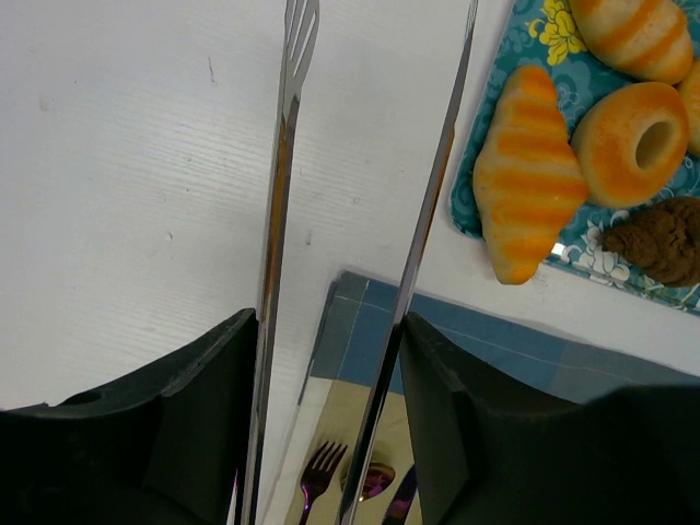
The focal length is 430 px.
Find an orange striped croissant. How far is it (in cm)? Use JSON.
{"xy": [531, 188], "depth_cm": 27.9}
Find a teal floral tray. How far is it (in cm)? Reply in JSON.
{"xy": [540, 35], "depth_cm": 31.7}
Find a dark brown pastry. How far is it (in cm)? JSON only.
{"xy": [660, 237], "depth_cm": 32.3}
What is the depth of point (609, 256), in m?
0.358
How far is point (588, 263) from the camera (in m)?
0.356
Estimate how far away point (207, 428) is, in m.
0.095
